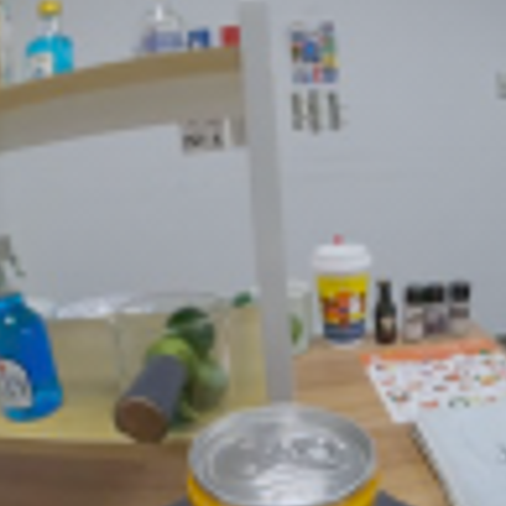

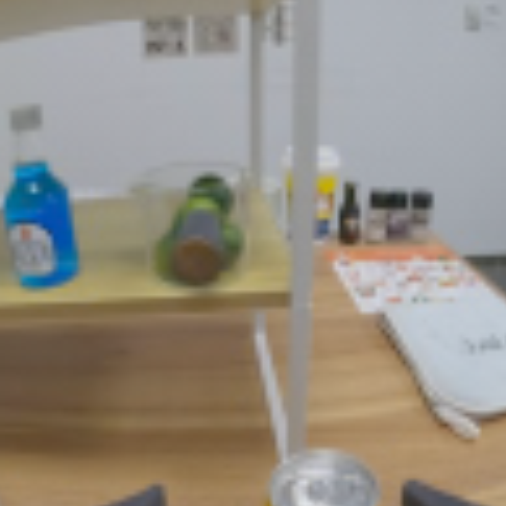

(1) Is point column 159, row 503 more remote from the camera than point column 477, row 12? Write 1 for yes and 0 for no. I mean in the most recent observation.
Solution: 0
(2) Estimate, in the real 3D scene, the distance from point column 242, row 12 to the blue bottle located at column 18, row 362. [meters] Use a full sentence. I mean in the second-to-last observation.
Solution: The blue bottle located at column 18, row 362 lies at a distance from point column 242, row 12 of about 0.20 m.
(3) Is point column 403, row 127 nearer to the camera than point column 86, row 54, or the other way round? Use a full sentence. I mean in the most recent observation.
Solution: Between point column 86, row 54 and point column 403, row 127, the lens is nearest to point column 86, row 54.
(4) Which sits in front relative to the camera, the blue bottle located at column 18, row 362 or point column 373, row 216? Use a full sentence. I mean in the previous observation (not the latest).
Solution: Depth-wise, of the blue bottle located at column 18, row 362 and point column 373, row 216, the nearer is the blue bottle located at column 18, row 362.
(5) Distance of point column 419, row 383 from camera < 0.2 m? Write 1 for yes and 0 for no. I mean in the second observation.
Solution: 0
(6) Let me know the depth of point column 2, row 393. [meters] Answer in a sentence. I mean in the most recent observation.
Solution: The distance between the camera and point column 2, row 393 comes out to 0.38 m.
